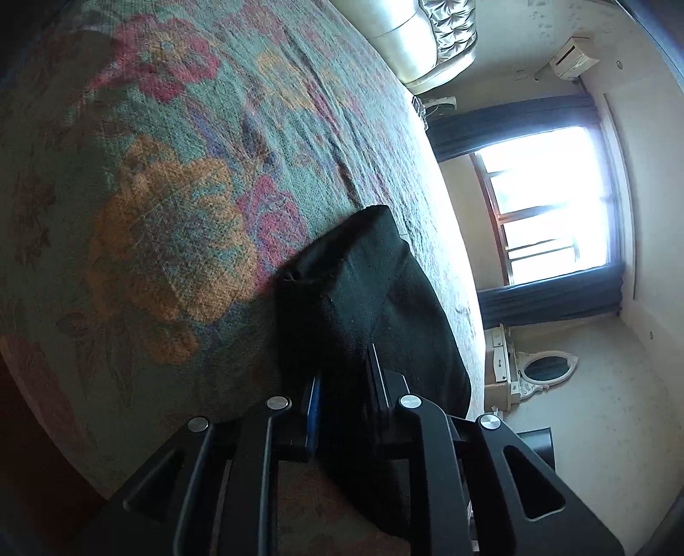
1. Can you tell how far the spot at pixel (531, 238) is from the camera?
275.0 centimetres
